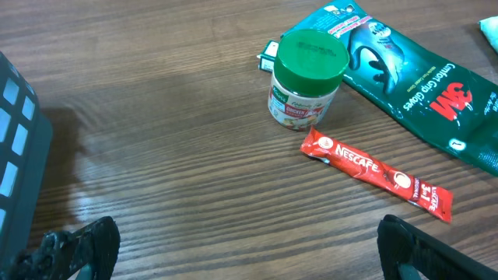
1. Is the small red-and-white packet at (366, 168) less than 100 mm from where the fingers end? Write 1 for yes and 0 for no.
0
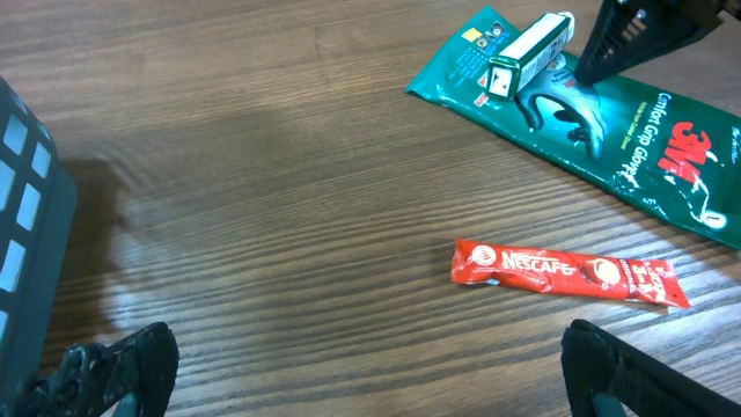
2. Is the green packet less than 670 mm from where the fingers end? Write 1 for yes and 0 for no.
1
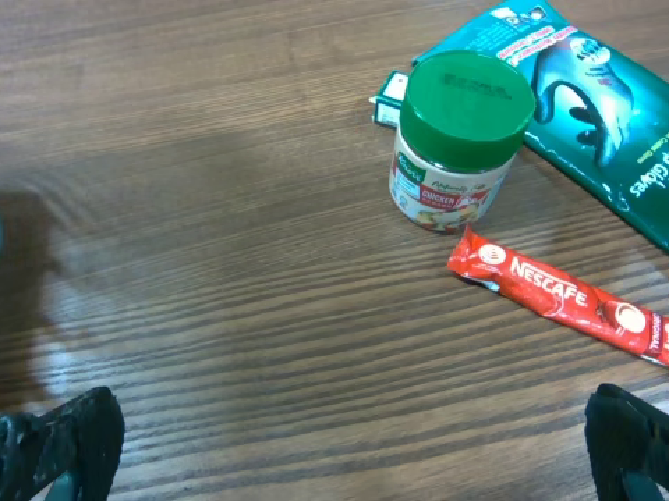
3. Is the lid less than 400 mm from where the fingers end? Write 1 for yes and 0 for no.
1
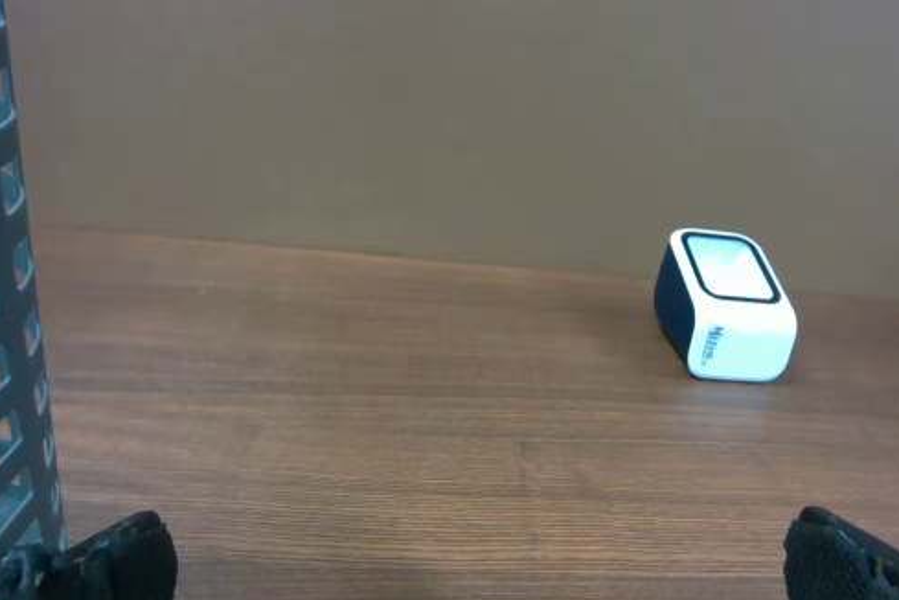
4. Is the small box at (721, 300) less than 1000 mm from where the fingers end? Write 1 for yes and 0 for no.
1
